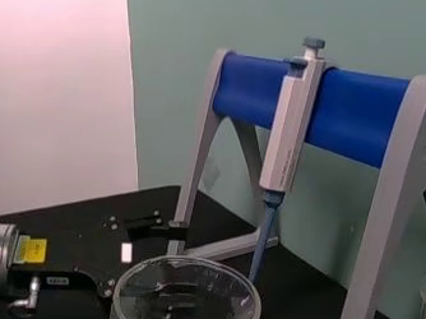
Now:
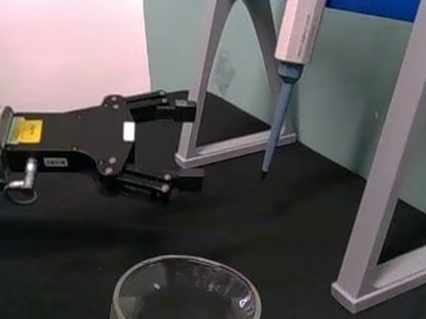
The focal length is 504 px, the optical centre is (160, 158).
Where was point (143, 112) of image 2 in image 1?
[139, 231]
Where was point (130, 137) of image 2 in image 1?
[128, 258]
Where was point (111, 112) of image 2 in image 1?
[110, 233]
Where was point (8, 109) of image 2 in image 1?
[15, 229]
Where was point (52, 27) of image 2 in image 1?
[47, 119]
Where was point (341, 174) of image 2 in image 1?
[322, 282]
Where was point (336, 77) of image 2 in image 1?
[314, 190]
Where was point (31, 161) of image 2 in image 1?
[34, 280]
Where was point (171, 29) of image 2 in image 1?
[160, 126]
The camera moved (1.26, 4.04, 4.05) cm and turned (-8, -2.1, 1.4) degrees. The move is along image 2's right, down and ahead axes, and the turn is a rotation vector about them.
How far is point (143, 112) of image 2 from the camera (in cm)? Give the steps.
In image 1: (139, 231)
Lens distortion: small
Without the rotation = (139, 231) rotated by (8, 2.1, -1.4) degrees = (159, 160)
Parallax in y = 160 - 112 = 48 px
Pixels from centre = 160 - 158 = 2 px
Depth = (focal length · move down - pixels from centre · move ahead) / parallax = (504 · 4.04 - 2 · 4.05) / 48 = (2036.16 - 8.1) / 48 = 2028.06 / 48 = 42.3 cm
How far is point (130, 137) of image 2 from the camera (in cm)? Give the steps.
In image 1: (128, 258)
Lens distortion: small
Without the rotation = (128, 258) rotated by (8, 2.1, -1.4) degrees = (148, 187)
Parallax in y = 187 - 137 = 50 px
Pixels from centre = 187 - 158 = 29 px
Depth = (focal length · move down - pixels from centre · move ahead) / parallax = (504 · 4.04 - 29 · 4.05) / 50 = (2036.16 - 117.45) / 50 = 1918.71 / 50 = 38.4 cm
